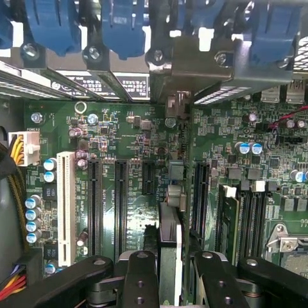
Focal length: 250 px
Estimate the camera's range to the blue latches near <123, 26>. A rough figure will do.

3in.

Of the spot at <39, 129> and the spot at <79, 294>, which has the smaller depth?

The spot at <79, 294>.

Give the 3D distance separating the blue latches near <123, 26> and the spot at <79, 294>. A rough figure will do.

4in.

